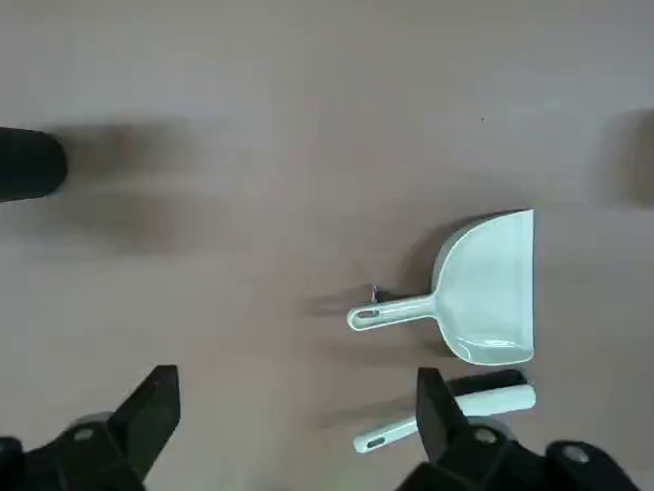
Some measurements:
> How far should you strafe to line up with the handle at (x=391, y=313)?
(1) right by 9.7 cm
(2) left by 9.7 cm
(1) right by 9.7 cm
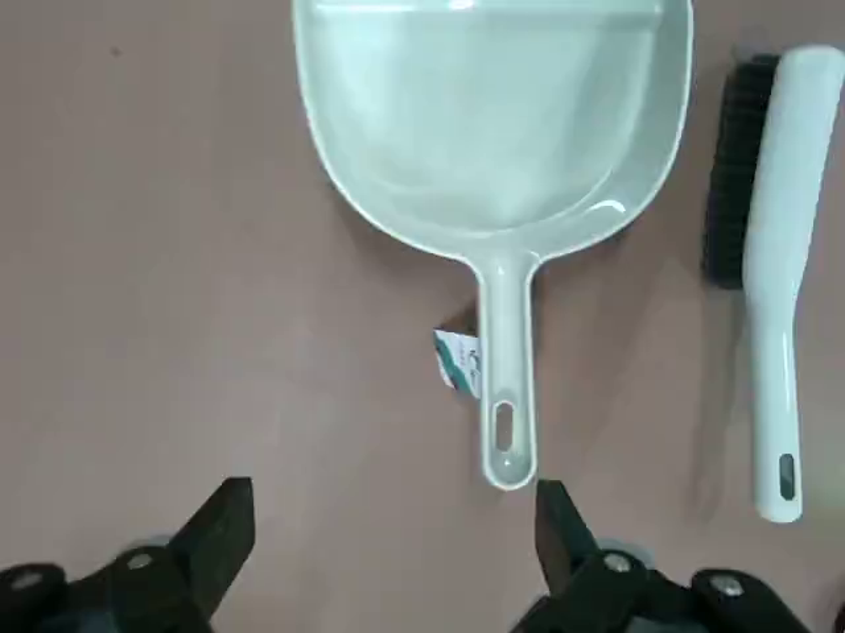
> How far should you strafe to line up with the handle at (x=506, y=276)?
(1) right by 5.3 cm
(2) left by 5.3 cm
(1) right by 5.3 cm
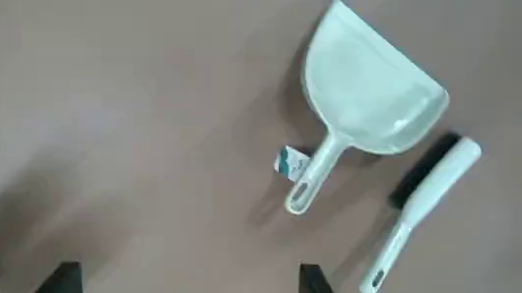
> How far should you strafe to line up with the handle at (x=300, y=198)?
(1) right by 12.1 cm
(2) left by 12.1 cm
(1) right by 12.1 cm
